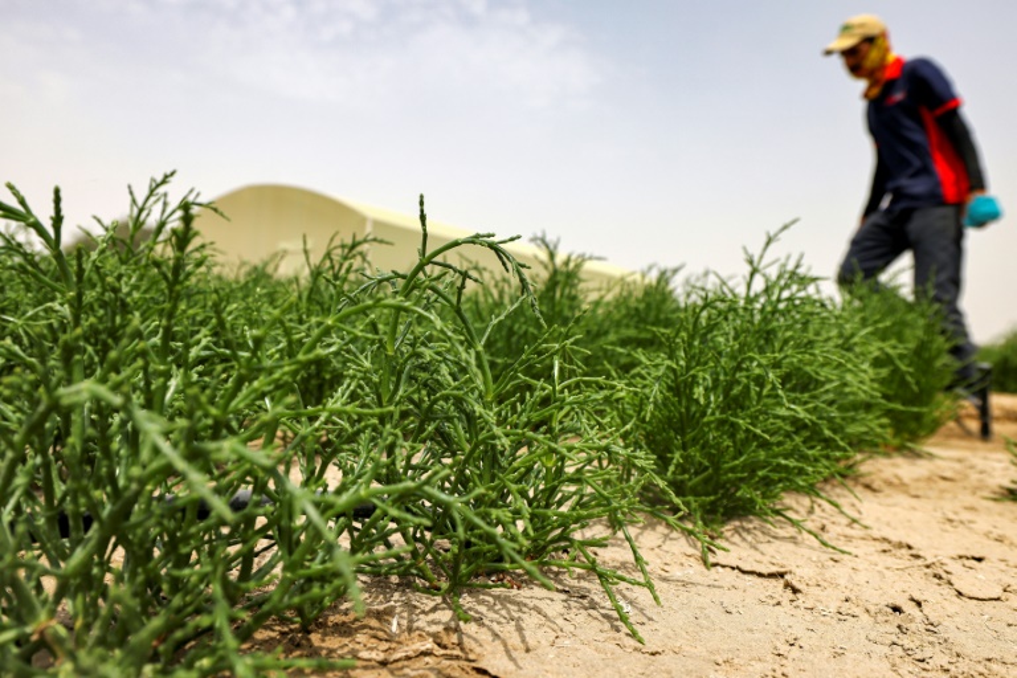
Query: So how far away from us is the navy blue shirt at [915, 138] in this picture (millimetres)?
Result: 4527 mm.
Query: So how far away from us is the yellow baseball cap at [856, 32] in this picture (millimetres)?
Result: 4626 mm.
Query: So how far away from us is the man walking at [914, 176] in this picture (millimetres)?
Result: 4542 mm.
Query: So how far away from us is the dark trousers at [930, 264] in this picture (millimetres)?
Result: 4406 mm.
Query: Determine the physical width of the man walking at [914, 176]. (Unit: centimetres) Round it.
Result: 48 cm.
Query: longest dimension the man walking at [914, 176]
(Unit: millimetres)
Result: 1631 mm.
